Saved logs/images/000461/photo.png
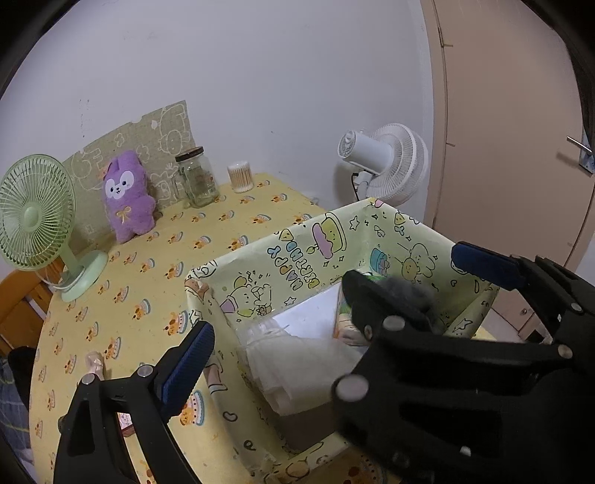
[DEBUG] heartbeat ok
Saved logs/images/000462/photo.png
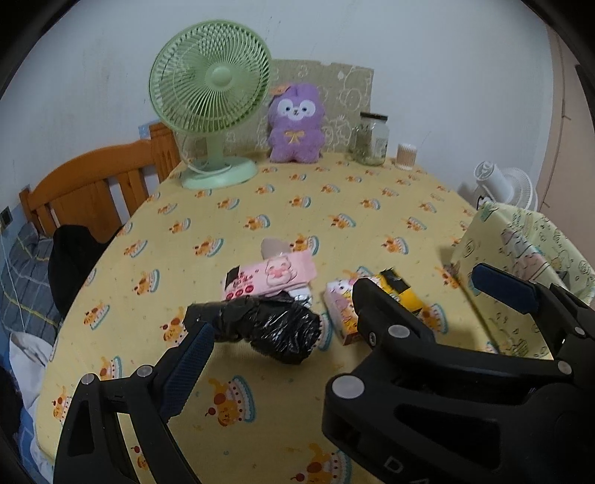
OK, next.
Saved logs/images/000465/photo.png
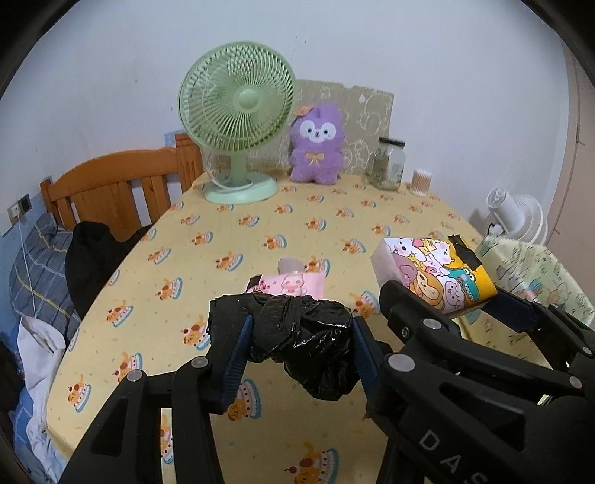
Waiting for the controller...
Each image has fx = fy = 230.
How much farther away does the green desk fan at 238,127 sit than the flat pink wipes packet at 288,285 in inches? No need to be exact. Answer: 4
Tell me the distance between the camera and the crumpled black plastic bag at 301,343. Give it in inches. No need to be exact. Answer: 4
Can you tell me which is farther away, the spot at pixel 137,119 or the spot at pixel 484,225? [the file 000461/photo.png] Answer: spot at pixel 484,225
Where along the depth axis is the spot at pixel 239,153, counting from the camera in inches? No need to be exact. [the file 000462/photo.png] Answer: 22
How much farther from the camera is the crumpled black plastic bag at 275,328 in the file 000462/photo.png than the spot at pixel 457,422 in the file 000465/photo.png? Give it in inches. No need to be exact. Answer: 5
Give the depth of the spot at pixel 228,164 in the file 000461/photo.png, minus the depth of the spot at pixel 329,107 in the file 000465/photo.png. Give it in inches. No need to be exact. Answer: 3
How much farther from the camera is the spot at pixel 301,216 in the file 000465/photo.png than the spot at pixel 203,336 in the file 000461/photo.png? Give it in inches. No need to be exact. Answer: 12
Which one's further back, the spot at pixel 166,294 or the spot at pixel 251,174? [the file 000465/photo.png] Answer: spot at pixel 251,174
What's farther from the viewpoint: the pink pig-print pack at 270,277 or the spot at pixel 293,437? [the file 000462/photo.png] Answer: pink pig-print pack at 270,277
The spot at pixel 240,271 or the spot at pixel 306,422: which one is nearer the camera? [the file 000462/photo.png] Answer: spot at pixel 306,422
